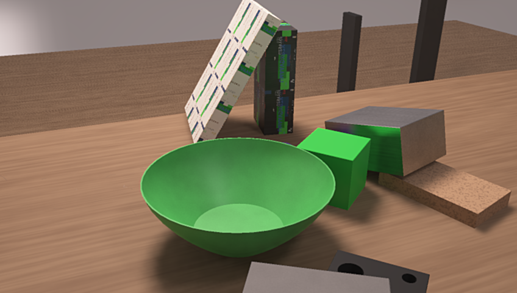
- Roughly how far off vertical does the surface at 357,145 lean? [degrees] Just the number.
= 90
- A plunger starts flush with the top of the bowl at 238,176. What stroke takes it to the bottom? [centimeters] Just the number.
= 4.9
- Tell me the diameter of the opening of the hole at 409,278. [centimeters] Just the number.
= 1.0
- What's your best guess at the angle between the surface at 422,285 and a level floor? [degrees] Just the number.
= 0
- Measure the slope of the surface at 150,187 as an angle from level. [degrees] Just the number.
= 60
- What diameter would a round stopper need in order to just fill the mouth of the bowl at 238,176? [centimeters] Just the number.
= 15.5
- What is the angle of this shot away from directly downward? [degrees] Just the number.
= 65
